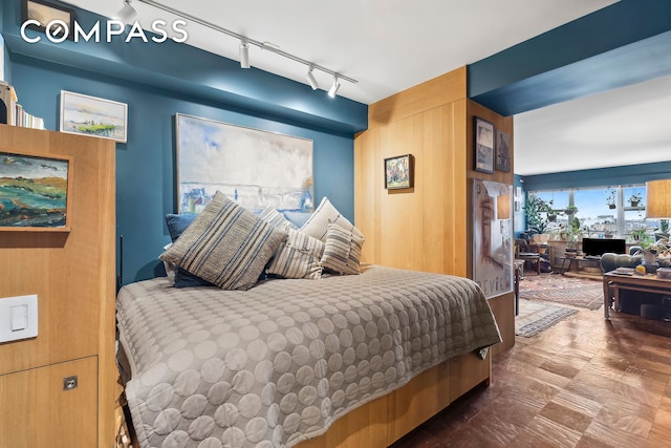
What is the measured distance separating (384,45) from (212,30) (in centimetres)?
125

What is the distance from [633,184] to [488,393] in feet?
26.7

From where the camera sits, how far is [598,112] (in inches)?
148

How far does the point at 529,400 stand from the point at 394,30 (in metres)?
2.79

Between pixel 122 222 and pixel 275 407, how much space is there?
6.08 ft

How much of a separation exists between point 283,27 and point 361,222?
7.07 feet

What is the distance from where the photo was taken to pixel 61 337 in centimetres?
89

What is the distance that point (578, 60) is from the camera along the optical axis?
6.52 ft

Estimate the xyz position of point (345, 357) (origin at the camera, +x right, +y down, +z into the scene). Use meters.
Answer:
(0.04, 0.59, 1.32)

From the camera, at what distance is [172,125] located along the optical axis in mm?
2373

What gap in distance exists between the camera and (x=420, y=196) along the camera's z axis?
9.77ft

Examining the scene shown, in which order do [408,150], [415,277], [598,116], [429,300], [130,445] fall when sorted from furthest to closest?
[598,116]
[408,150]
[415,277]
[429,300]
[130,445]

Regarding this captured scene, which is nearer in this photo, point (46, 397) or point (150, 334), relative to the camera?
point (46, 397)

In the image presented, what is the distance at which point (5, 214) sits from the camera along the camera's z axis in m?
0.80

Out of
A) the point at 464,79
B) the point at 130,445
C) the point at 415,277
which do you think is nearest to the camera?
the point at 130,445

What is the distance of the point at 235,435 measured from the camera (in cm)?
96

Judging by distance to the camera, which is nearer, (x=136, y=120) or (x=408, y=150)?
(x=136, y=120)

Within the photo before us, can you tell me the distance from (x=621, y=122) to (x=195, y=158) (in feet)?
17.8

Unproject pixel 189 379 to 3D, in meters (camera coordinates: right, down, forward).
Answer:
(-0.45, 0.48, 0.92)

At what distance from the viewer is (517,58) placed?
2291 mm

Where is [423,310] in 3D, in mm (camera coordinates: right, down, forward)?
(504, 495, 1716)

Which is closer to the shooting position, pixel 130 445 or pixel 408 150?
pixel 130 445

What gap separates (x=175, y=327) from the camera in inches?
44.3
